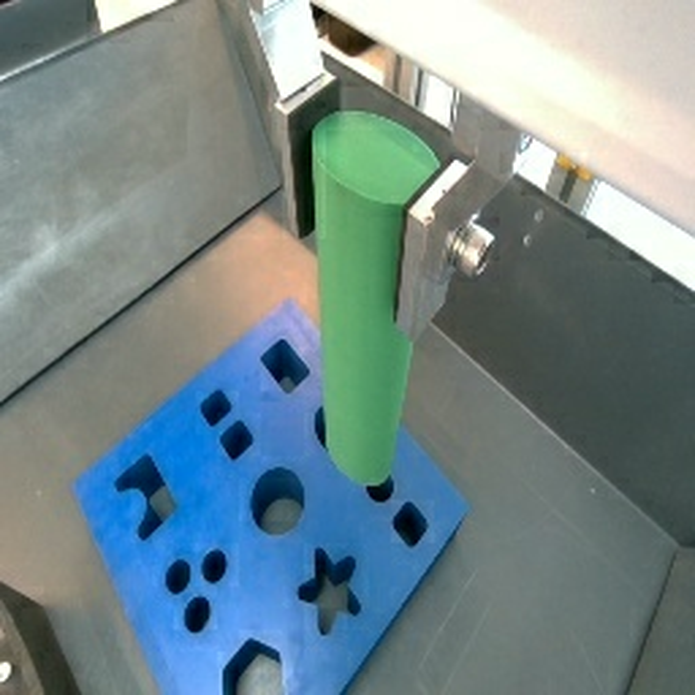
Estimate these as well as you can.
### is the peg @ (362, 327) more distant from the lens than the block @ (191, 533)
Return a boolean.
False

### Could you figure out which of the spot at (39, 80) and the spot at (215, 628) is farther away?
the spot at (39, 80)

### Are the camera and the spot at (376, 318) more than 4 in apart? Return a boolean.
True

### Could you tell me how far apart the spot at (215, 628) and the block @ (191, 533) really are in inches?
I get 2.2 in.

